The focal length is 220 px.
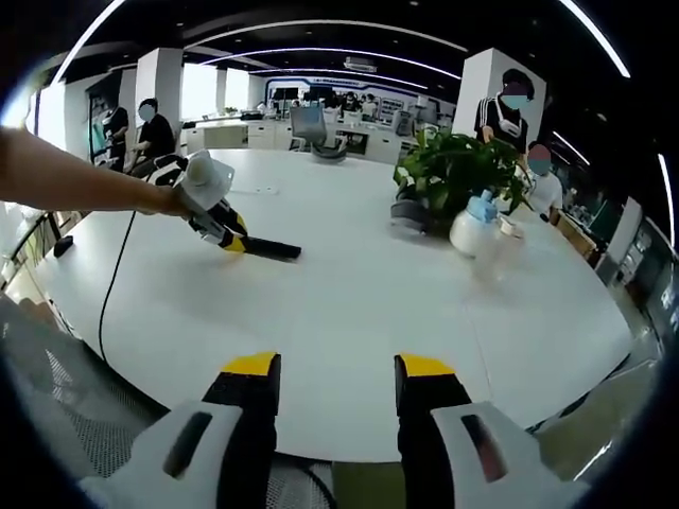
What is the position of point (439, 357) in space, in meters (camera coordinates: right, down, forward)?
(0.148, 0.149, 0.276)

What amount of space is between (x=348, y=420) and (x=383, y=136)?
2799mm

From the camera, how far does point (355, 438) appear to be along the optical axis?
0.592 feet

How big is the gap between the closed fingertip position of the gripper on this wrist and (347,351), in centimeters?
16.2

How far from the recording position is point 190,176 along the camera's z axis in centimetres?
22.7

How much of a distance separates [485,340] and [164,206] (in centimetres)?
54.1

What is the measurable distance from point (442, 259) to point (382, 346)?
28.8 cm

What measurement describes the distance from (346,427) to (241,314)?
0.682ft

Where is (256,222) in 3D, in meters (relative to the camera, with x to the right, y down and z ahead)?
(-0.192, -0.078, 0.500)

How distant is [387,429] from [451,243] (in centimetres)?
48.8

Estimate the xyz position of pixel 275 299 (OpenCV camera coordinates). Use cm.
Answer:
(-9.5, 6.8, 32.8)

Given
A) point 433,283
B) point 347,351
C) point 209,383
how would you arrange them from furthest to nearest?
point 433,283
point 347,351
point 209,383

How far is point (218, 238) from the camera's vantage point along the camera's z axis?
12.55 inches

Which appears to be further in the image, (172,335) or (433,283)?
(433,283)

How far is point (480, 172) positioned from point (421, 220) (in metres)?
0.20

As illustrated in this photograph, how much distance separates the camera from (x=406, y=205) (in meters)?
0.50

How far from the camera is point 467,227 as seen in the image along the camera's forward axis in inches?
17.34

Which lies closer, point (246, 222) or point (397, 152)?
point (246, 222)

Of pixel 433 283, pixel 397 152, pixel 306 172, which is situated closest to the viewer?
pixel 433 283

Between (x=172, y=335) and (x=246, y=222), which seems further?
(x=246, y=222)

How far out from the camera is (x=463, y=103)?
1.44 m

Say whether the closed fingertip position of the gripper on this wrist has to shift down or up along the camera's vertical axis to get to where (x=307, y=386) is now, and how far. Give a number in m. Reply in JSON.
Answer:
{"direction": "down", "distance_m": 0.097}

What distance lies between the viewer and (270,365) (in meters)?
0.10

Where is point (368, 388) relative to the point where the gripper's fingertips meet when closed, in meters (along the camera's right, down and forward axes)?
(0.026, 0.105, 0.106)

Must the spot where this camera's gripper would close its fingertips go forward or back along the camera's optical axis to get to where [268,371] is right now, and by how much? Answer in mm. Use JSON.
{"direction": "back", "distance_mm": 31}

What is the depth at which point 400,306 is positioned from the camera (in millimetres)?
349

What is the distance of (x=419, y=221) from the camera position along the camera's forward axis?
1.601ft
